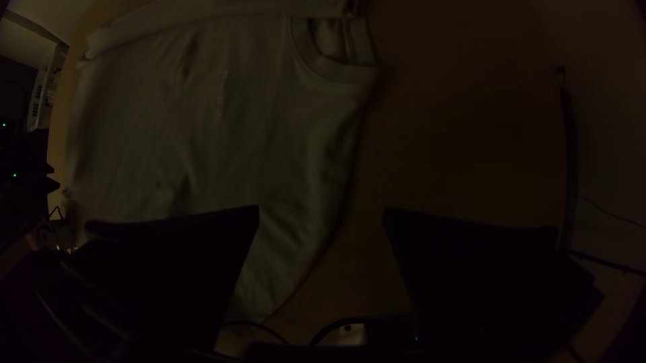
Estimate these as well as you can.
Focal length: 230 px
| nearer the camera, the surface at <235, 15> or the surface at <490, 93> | the surface at <490, 93> |
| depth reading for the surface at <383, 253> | 0.20 m |
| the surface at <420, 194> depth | 0.20 m |
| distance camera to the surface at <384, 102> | 0.21 m |
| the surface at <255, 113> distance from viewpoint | 0.22 m |
